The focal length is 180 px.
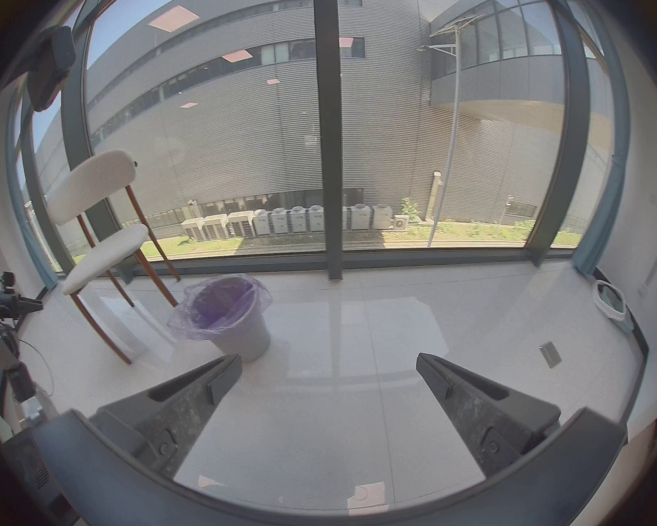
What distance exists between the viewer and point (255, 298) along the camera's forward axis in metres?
0.492

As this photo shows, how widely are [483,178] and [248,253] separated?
1335 mm

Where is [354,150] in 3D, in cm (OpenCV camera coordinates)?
(10.4, -46.2, 69.2)

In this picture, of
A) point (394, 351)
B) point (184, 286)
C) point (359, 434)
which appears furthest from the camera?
point (184, 286)

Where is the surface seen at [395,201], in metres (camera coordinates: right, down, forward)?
(0.317, -0.294, 0.830)

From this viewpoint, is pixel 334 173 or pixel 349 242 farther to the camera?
pixel 349 242

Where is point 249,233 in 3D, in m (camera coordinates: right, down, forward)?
(-0.422, -0.155, 0.940)

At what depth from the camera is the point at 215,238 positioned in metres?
0.950

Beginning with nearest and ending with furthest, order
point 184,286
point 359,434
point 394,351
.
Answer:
point 359,434, point 394,351, point 184,286

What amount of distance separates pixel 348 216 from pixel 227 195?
603mm

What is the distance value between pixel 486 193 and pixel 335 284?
954 millimetres

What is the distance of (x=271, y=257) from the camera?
97.3 cm

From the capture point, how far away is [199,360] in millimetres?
556

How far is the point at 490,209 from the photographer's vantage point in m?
0.822

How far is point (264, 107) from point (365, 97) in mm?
400

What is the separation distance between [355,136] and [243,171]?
0.514 meters

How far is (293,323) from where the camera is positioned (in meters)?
0.696

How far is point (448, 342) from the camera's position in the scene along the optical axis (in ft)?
1.919

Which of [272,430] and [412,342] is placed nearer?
[272,430]

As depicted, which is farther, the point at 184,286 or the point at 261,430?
the point at 184,286

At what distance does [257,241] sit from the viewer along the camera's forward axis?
0.964 meters

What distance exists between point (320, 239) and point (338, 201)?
328mm

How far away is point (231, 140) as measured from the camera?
66.9cm
